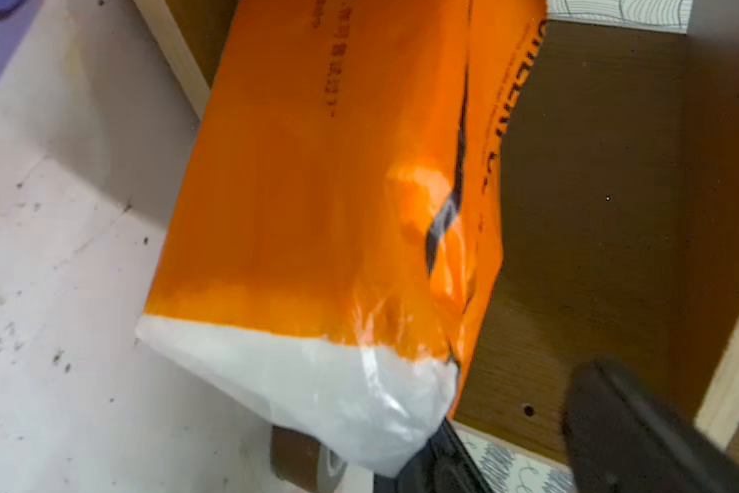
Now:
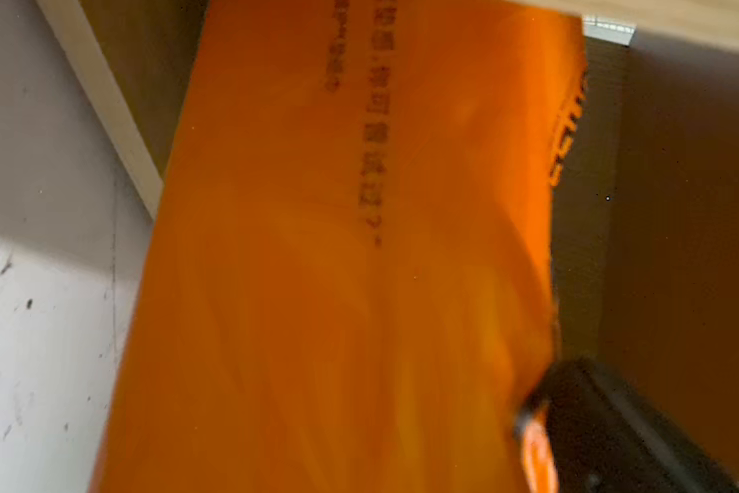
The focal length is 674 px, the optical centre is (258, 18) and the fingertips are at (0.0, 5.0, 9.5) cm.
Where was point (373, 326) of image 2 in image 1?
[323, 162]
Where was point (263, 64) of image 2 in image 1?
[274, 15]
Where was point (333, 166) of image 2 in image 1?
[310, 72]
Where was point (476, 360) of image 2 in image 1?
[385, 179]
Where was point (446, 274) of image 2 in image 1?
[373, 131]
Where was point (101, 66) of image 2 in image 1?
[179, 40]
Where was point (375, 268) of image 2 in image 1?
[329, 130]
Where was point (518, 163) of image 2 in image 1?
[431, 62]
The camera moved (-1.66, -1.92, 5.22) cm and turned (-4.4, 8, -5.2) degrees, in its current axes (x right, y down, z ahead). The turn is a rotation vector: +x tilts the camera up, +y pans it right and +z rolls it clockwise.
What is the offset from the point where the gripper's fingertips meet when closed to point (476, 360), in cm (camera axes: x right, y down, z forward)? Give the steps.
Match in image 1: (385, 179)
Lens distortion: small
Corrected for the turn = (385, 179) rotated by (4.4, -8, 5.2) degrees = (276, 129)
Disparity in y = 129 - 360 = -231 px
Pixels from centre = 129 - 18 = 111 px
Depth = (focal length * move down - pixels from centre * move ahead) / disparity = (674 * (-1.92) - 111 * 5.22) / (-231) = (-1294.08 - 579.42) / (-231) = -1873.5 / (-231) = 8.1 cm
Right of the camera ~ 2.6 cm
Down from the camera ~ 3.9 cm
Offset = (right, down, depth) - fingertips = (2.6, 3.9, 8.1) - (0.0, 5.0, 9.5) = (2.6, -1.1, -1.4) cm
If I closed now, would that point be between the fingertips? maybe
